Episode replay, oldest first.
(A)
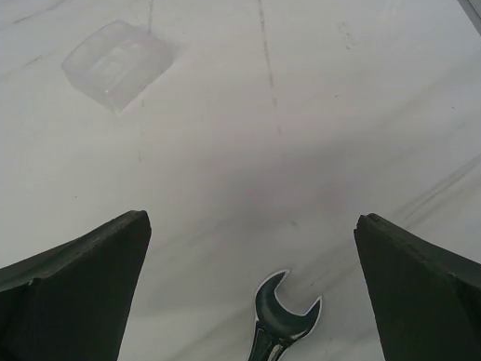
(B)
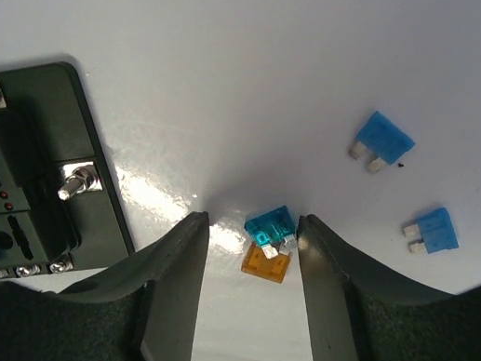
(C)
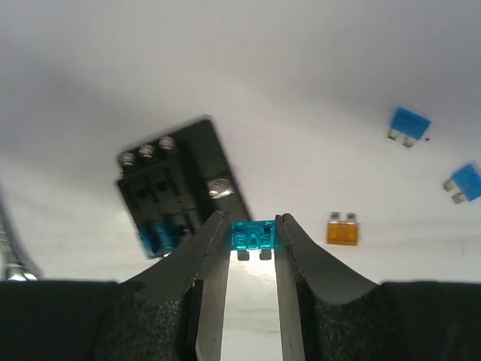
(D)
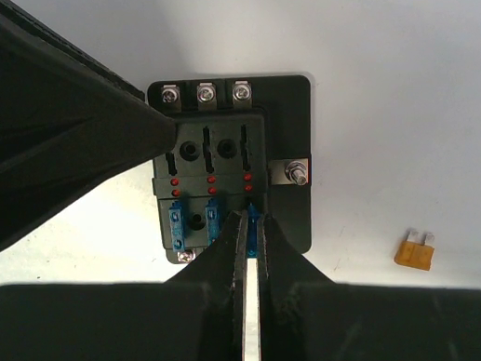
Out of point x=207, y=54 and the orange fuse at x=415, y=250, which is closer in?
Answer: point x=207, y=54
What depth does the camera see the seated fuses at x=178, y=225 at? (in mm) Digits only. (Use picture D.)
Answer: 154
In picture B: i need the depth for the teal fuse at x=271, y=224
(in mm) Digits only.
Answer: 150
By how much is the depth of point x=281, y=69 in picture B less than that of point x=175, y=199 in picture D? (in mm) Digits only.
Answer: 25
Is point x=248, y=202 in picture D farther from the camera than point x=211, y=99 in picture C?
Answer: Nope.
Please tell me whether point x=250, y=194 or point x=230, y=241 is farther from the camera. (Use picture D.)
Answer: point x=250, y=194
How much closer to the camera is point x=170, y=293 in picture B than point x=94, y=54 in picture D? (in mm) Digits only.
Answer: 70
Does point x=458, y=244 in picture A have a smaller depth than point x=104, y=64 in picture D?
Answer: Nope.
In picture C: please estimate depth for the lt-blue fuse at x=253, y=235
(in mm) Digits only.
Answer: 150
